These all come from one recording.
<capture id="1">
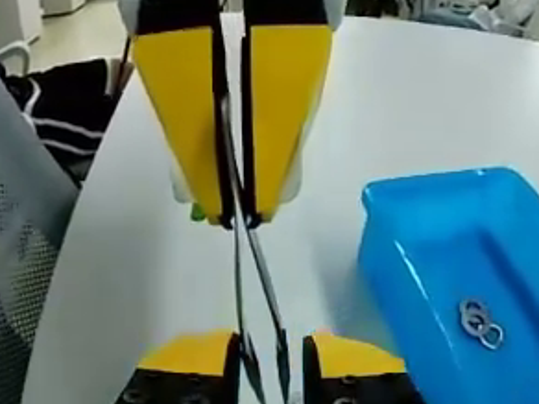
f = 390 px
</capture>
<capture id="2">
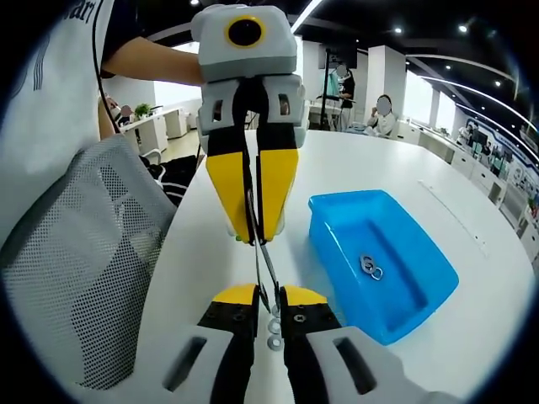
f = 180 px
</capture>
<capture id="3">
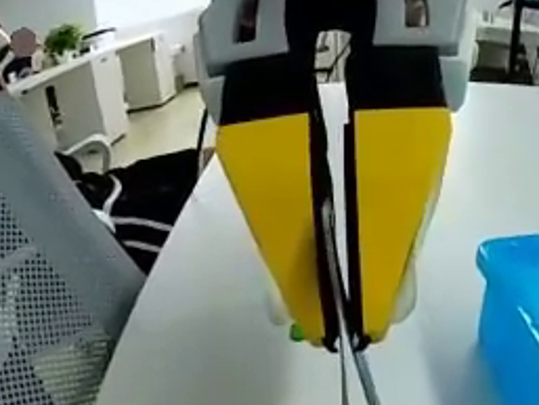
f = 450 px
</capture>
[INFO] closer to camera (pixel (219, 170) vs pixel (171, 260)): pixel (171, 260)
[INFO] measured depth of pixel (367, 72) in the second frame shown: 112.6 inches
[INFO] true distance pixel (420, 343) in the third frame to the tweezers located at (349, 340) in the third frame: 5.3 inches
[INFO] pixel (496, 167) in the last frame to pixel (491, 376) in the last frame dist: 9.9 inches
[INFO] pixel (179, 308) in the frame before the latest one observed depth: 5.3 inches
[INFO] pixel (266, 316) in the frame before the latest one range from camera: 5.4 inches
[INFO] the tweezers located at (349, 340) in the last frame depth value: 3.2 inches
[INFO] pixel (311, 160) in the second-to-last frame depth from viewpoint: 16.5 inches
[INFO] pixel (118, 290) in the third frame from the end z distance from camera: 8.4 inches
